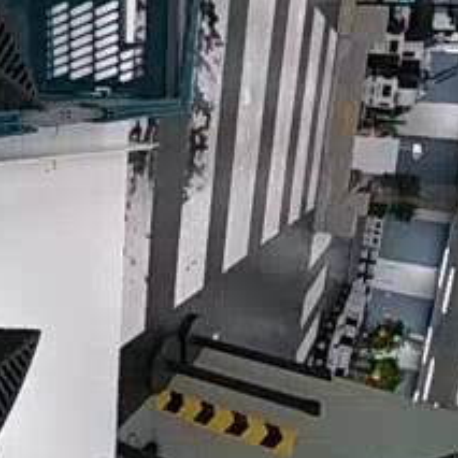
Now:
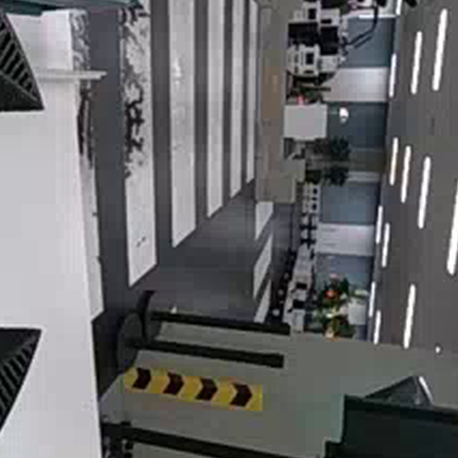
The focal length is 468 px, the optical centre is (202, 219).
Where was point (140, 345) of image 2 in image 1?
[177, 368]
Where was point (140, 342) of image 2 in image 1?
[178, 366]
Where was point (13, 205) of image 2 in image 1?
[52, 271]
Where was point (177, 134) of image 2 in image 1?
[239, 161]
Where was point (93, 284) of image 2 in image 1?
[134, 304]
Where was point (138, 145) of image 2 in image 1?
[199, 170]
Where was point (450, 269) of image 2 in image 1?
out of view
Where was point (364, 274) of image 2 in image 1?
[421, 317]
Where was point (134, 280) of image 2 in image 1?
[178, 302]
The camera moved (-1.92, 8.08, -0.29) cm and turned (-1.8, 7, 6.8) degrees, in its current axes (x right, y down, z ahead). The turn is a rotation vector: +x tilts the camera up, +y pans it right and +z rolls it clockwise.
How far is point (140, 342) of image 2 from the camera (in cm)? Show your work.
Match in image 1: (178, 366)
Lens distortion: small
Corrected for the turn = (178, 366) rotated by (1.8, -7, -6.8) degrees = (138, 357)
Disparity in y = 357 - 342 = 15 px
Pixels from centre = 357 - 219 = 138 px
Depth = (focal length * move down - pixels from centre * move ahead) / disparity = (468 * 8.08 - 138 * (-0.29)) / 15 = (3781.44 - (-40.02)) / 15 = 3821.46 / 15 = 254.8 cm
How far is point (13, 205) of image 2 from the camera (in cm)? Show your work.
Match in image 1: (52, 271)
Lens distortion: small
Corrected for the turn = (52, 271) rotated by (1.8, -7, -6.8) degrees = (-6, 280)
Disparity in y = 280 - 205 = 75 px
Pixels from centre = 280 - 219 = 61 px
Depth = (focal length * move down - pixels from centre * move ahead) / disparity = (468 * 8.08 - 61 * (-0.29)) / 75 = (3781.44 - (-17.69)) / 75 = 3799.13 / 75 = 50.7 cm
